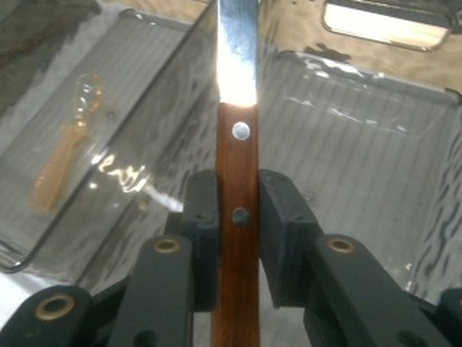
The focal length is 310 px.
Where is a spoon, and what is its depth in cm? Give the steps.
Location: (88, 84)
Opposite edges: (38, 212), (96, 75)
Apparent size = sqrt((96 - 38)**2 + (212 - 75)**2) = 149 px
Actual size ~ 12.9 cm
Depth = focal length * actual size / apparent size = 310 * 12.9 / 149 = 26.8 cm
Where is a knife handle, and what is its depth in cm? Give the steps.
Location: (51, 178)
Opposite edges: (36, 211), (75, 124)
Apparent size = sqrt((75 - 36)**2 + (211 - 124)**2) = 95 px
Actual size ~ 7.8 cm
Depth = focal length * actual size / apparent size = 310 * 7.8 / 95 = 25.5 cm
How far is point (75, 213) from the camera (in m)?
0.17
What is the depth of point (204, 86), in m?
0.25
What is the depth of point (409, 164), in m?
0.22
